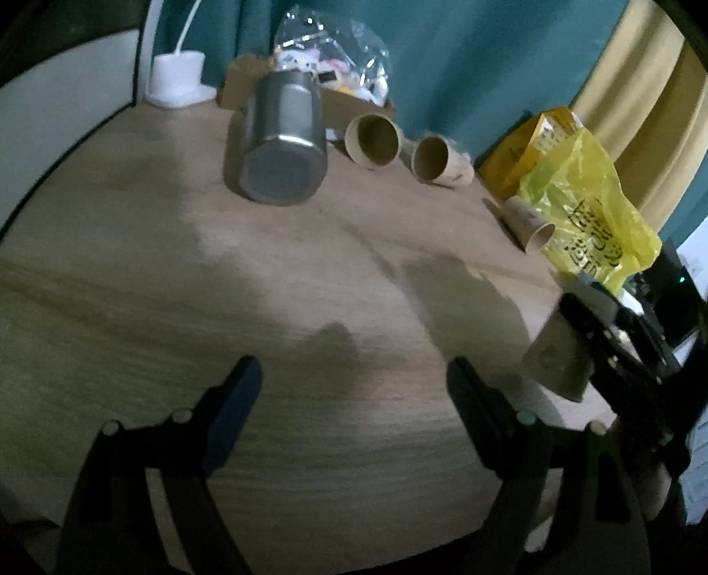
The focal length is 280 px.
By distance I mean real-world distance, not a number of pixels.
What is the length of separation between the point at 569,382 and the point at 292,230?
24.4cm

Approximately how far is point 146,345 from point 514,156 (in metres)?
0.62

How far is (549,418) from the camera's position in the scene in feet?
0.66

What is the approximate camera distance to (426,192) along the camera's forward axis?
355 millimetres

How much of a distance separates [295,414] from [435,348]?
11.3 cm

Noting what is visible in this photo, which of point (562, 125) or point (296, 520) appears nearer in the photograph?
point (296, 520)

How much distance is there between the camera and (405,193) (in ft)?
1.07

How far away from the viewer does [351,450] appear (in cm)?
13.1

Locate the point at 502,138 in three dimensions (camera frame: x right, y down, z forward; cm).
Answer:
(31.4, -31.5, 46.7)

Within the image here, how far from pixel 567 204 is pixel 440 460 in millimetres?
488

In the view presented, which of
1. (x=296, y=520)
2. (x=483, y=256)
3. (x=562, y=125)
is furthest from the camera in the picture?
(x=562, y=125)

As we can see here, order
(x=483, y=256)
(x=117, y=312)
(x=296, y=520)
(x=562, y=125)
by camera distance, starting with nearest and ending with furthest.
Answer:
(x=296, y=520) < (x=117, y=312) < (x=483, y=256) < (x=562, y=125)

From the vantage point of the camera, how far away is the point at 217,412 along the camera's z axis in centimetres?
7.2

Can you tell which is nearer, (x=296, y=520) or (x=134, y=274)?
(x=296, y=520)

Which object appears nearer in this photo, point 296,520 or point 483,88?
point 296,520

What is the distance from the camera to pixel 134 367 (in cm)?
10.8

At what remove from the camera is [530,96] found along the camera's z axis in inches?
14.70

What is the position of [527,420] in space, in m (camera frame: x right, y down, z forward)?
(0.054, 0.041, 0.067)

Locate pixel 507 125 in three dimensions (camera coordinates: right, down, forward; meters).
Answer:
(0.317, -0.333, 0.439)

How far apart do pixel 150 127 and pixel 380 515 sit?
1.395ft

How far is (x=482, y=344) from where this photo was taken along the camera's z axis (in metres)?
0.22

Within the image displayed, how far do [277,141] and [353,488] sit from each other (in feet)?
0.72

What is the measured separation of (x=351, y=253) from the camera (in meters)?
0.22
